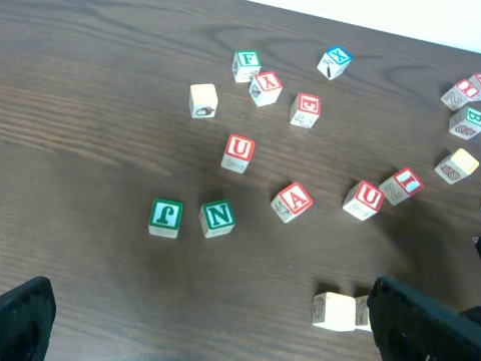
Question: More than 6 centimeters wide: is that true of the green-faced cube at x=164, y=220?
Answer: nope

